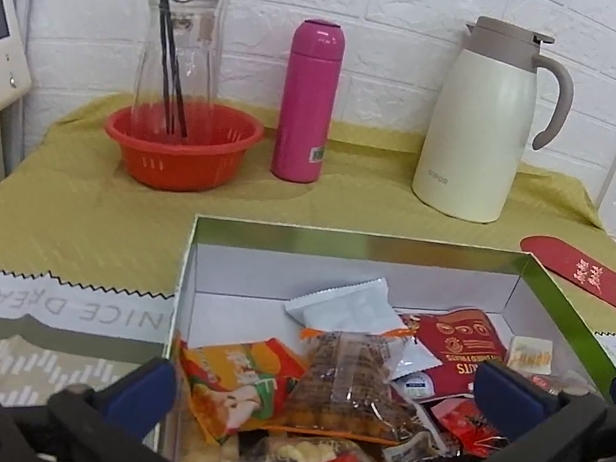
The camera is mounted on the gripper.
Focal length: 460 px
Q: If you crop this photo a little at a time from the top edge, which of the cream jug or the white packet near (364, 310) gets cut off first?
A: the cream jug
Q: Tapping the cream jug on its left side as the camera sees it: will that move the cream jug away from the white packet near (364, 310)?
A: yes
Q: If the robot exchanged the positions of the cream jug and the white packet near (364, 310), would the cream jug appear on the right or left of the white packet near (364, 310)?
A: left
Q: Between saying the red basket near (176, 168) is on the photo's right and saying it is on the photo's left, which is accurate, the first or the second?
A: the second
Q: If this picture were projected onto a screen, which side would the red basket near (176, 168) be on for the audience in front: right or left?
A: left
